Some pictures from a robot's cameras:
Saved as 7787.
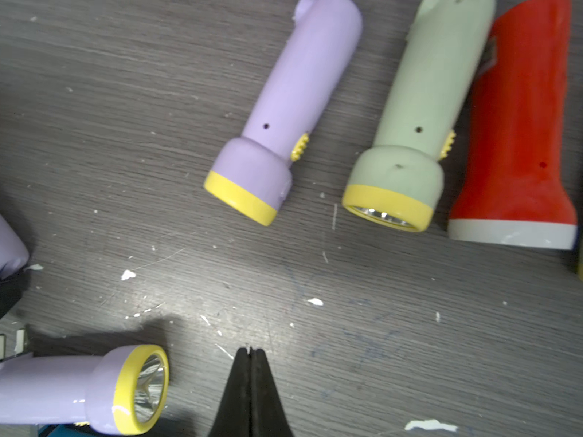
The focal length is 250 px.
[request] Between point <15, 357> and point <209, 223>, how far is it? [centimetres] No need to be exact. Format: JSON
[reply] {"estimate_cm": 17}
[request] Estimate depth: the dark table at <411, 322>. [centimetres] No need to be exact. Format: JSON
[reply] {"estimate_cm": 18}
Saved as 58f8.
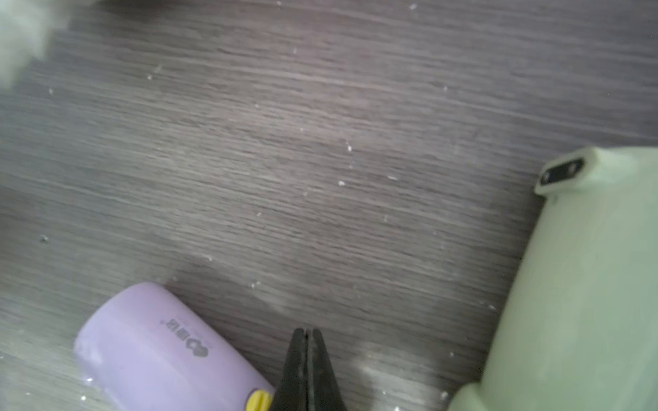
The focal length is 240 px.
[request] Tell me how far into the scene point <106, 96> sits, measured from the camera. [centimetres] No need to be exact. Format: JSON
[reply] {"estimate_cm": 11}
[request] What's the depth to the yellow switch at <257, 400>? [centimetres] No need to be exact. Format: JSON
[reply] {"estimate_cm": 9}
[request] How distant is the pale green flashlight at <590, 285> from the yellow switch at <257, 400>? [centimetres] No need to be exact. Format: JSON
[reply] {"estimate_cm": 11}
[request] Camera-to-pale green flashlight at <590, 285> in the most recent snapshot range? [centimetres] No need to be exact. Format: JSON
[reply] {"estimate_cm": 7}
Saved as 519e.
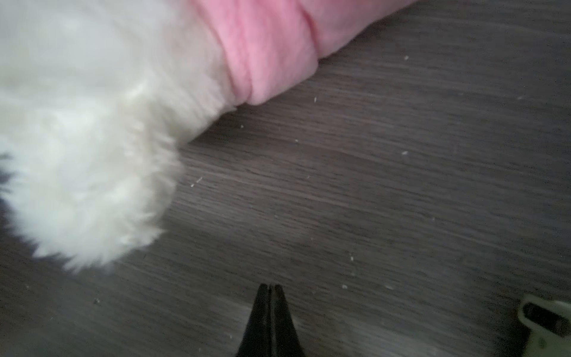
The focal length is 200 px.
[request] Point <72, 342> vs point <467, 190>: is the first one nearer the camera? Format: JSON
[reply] {"estimate": false}
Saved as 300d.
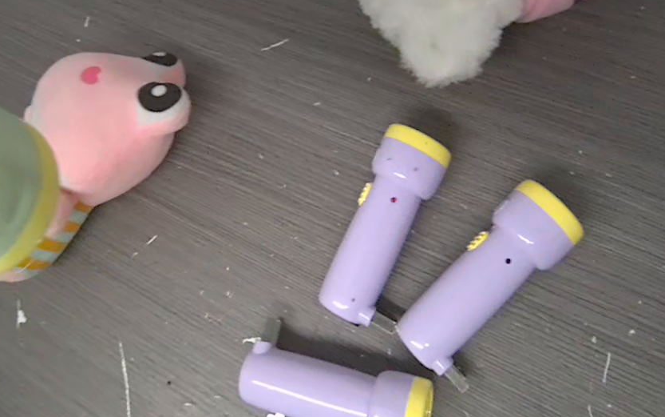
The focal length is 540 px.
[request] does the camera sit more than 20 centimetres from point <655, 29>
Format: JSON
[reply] {"estimate": true}
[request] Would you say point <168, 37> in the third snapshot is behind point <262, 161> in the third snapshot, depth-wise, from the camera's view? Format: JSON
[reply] {"estimate": false}
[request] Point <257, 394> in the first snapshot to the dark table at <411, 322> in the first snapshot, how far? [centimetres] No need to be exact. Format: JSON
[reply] {"estimate_cm": 14}
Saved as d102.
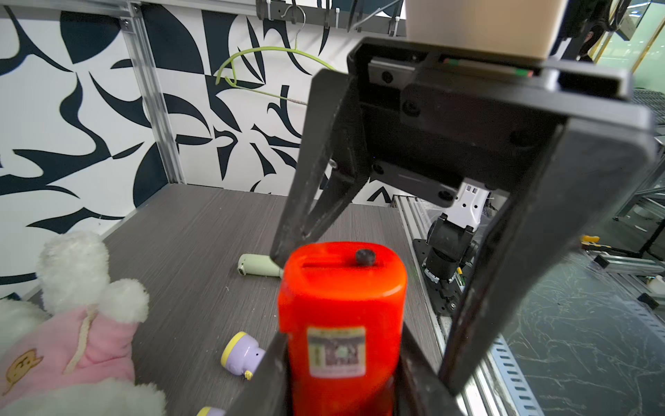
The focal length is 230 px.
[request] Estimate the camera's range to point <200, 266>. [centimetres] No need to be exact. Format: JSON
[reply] {"estimate_cm": 49}
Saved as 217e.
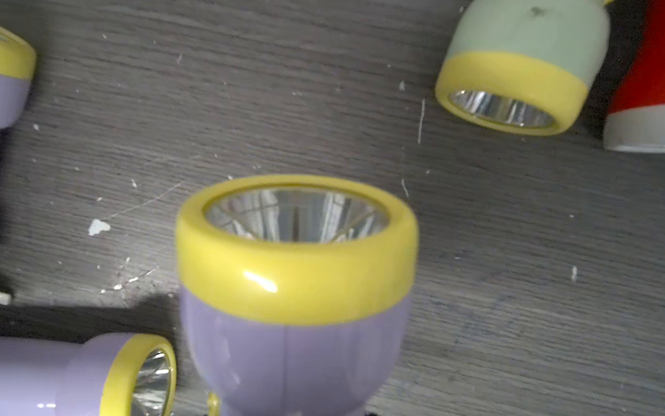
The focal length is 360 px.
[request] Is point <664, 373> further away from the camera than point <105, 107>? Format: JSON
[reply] {"estimate": true}
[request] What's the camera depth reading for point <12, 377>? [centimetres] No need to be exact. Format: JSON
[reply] {"estimate_cm": 14}
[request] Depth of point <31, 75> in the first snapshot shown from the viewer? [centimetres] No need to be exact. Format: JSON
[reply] {"estimate_cm": 15}
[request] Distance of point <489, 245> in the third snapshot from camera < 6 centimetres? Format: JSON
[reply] {"estimate": false}
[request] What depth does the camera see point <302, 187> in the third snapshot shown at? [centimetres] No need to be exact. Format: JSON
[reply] {"estimate_cm": 11}
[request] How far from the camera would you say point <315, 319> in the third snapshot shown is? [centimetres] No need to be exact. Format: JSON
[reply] {"estimate_cm": 11}
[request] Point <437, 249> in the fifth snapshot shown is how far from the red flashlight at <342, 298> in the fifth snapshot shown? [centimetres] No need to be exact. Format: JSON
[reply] {"estimate_cm": 47}
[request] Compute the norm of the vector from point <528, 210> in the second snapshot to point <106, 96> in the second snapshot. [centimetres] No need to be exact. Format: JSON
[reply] {"estimate_cm": 19}
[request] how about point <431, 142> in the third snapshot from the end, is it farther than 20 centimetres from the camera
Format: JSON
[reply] {"estimate": true}
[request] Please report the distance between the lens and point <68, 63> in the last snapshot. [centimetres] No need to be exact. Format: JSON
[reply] {"estimate_cm": 15}
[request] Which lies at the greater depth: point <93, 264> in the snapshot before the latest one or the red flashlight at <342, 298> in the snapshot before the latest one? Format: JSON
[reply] {"estimate": "point <93, 264> in the snapshot before the latest one"}
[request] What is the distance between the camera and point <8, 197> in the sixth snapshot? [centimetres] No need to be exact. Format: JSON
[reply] {"estimate_cm": 16}
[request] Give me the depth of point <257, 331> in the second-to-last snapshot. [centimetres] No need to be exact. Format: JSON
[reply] {"estimate_cm": 39}
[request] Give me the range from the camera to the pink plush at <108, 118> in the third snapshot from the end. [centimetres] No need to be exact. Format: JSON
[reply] {"estimate_cm": 35}
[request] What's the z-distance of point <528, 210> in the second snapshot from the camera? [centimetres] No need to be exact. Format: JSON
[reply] {"estimate_cm": 10}
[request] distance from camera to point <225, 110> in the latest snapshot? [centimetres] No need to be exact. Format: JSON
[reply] {"estimate_cm": 15}
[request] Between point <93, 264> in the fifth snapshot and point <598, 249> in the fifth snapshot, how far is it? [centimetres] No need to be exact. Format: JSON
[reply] {"estimate_cm": 116}
